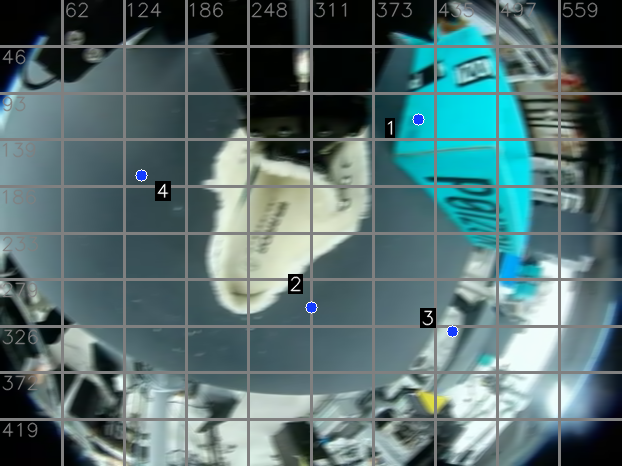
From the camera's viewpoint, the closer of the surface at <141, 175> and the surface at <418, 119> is the surface at <141, 175>.
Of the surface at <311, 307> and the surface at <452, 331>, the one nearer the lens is the surface at <311, 307>.
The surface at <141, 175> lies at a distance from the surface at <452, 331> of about 321.9 cm.
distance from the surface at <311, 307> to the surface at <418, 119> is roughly 29.0 cm
